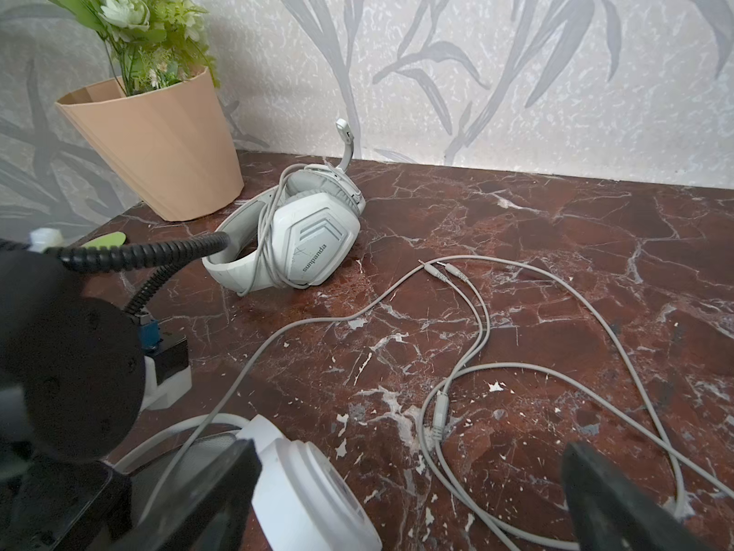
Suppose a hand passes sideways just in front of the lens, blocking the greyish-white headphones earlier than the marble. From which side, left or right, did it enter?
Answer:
left
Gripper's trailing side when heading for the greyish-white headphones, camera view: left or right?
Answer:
right
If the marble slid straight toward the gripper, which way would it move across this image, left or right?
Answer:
left
